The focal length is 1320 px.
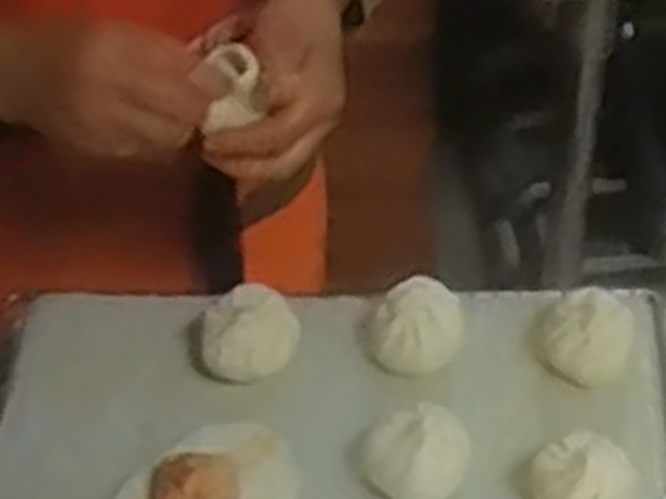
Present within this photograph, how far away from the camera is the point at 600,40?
1313mm

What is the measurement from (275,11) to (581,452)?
29.9 centimetres

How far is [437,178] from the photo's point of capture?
79.60 inches

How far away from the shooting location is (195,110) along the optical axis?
73.4cm

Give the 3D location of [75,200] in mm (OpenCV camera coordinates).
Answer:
(-162, -30, 882)

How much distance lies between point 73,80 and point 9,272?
0.743ft

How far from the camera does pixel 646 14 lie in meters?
1.859

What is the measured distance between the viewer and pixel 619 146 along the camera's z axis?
1.887 m

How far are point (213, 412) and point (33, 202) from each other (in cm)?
20.9

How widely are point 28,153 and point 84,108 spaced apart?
11.7 centimetres

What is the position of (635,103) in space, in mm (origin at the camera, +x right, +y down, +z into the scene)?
(434, -212, 1878)

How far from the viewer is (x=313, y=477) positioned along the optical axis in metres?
0.724

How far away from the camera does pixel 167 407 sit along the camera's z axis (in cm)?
75.0

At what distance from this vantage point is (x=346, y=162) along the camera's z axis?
195.3 cm

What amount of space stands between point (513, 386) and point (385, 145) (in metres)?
1.211

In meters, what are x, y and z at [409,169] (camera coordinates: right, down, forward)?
(0.116, -0.119, 1.995)

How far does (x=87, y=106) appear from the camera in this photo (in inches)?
29.04

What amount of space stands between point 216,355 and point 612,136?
125.0 cm
